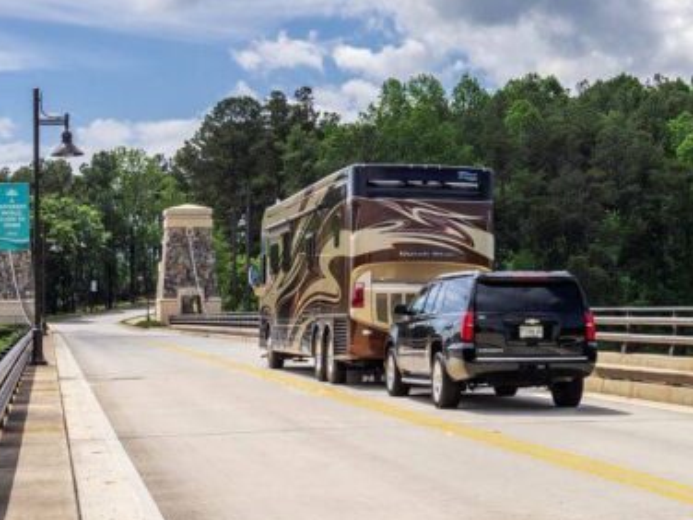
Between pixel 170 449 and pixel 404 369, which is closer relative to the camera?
pixel 170 449

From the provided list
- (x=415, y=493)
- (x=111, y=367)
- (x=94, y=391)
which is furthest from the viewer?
(x=111, y=367)

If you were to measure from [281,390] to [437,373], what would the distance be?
20.1 ft

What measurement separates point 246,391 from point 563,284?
8115 millimetres

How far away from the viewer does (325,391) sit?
1054 inches

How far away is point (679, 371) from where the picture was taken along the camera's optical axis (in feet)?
78.2

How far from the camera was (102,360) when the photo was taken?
45778mm

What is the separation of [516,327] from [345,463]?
22.9 ft

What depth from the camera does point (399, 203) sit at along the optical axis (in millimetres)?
27037

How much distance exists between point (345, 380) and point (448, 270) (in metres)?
3.78

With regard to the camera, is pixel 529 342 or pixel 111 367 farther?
pixel 111 367

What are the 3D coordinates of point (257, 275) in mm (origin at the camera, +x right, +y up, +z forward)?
(-2386, -430, 40695)

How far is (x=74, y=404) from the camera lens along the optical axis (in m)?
24.1

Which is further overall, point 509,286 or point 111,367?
point 111,367

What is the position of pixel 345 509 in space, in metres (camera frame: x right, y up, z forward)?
(0.00, -1.90, 11.43)

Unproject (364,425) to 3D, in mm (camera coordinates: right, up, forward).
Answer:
(235, -2126, 19290)

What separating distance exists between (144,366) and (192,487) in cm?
2804

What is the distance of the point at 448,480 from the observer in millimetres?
13054

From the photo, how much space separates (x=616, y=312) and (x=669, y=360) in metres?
6.57

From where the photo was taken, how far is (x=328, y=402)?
23.8 m

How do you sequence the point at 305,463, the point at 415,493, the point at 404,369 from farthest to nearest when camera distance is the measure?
the point at 404,369 → the point at 305,463 → the point at 415,493

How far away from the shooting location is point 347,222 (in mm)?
27276

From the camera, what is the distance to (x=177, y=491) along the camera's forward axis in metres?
13.0
